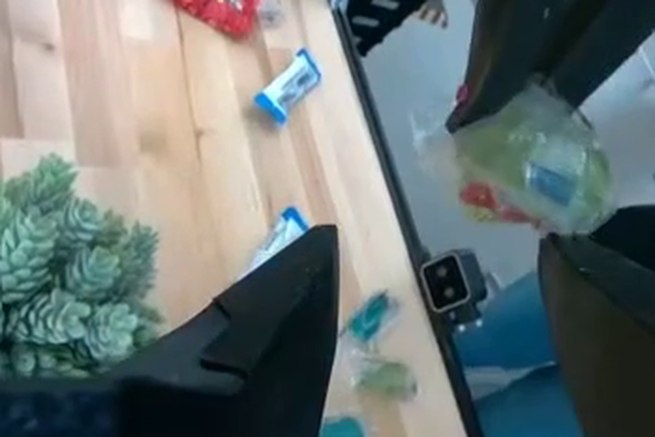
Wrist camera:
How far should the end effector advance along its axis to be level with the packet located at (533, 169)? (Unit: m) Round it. 0.01 m
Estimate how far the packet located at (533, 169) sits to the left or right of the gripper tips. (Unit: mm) 18 mm right
